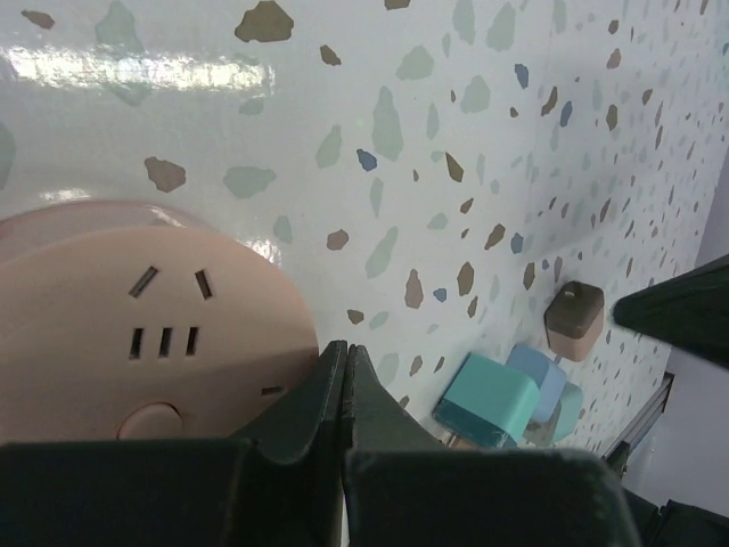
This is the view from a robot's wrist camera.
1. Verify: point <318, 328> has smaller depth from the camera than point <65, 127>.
no
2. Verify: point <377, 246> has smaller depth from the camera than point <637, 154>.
yes
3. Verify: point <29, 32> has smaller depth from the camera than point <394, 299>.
yes
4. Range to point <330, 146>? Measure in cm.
15.3 cm
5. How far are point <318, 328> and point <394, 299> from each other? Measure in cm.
4.2 cm
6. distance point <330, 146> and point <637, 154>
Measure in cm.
31.1 cm
